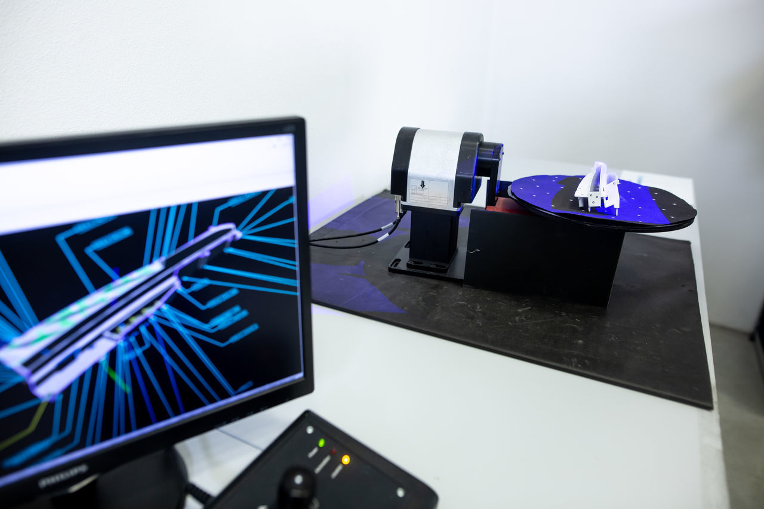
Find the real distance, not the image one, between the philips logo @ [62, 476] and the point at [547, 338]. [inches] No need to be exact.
32
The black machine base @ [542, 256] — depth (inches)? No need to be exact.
46
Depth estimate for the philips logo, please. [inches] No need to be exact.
26
